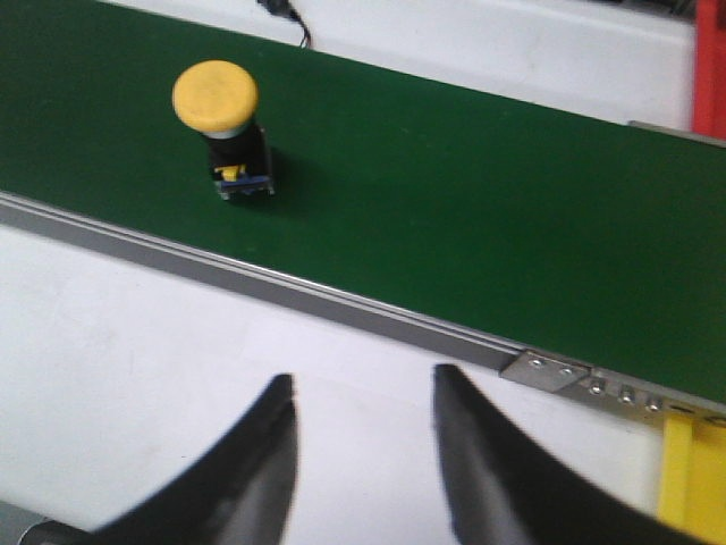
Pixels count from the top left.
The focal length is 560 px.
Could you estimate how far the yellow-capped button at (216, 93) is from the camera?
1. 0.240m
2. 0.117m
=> 1
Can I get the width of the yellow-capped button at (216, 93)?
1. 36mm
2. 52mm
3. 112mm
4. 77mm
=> 1
